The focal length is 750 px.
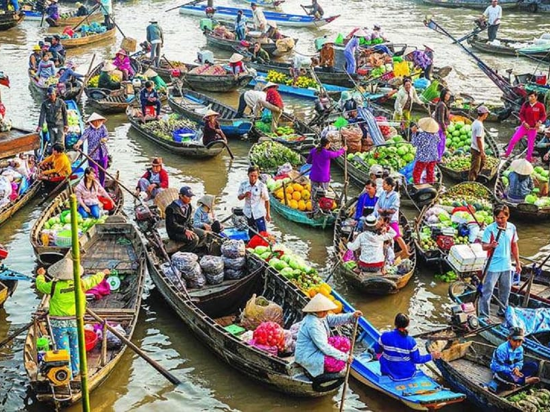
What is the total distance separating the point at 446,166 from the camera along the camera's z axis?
16.6 metres

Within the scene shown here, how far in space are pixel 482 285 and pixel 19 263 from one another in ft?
26.1

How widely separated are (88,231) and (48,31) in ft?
75.8

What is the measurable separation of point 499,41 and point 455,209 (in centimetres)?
1637

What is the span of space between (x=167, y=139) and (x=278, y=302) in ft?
28.1

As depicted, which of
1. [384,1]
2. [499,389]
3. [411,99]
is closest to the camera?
[499,389]

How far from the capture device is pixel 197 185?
1691cm

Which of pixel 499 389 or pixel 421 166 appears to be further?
pixel 421 166

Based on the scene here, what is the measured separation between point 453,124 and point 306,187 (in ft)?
15.8

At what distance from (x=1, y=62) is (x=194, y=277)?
1967 cm

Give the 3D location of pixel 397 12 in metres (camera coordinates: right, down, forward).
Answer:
(6.06, -9.56, 37.28)

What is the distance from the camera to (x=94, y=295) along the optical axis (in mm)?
11265

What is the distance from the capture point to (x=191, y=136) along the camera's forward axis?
18670 mm

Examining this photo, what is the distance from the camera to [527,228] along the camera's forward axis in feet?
48.2

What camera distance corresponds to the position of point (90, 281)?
964cm

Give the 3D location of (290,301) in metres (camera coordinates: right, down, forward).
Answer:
(0.22, 1.34, 10.53)

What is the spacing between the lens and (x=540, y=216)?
47.8 feet

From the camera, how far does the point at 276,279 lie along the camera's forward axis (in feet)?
35.7

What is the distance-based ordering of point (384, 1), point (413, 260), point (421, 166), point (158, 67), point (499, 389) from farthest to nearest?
1. point (384, 1)
2. point (158, 67)
3. point (421, 166)
4. point (413, 260)
5. point (499, 389)

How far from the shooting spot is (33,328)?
9964 mm

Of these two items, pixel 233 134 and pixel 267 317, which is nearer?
pixel 267 317

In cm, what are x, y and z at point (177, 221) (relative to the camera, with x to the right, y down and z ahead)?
(-154, 24, 1189)

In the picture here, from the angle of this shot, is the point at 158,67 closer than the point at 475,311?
No
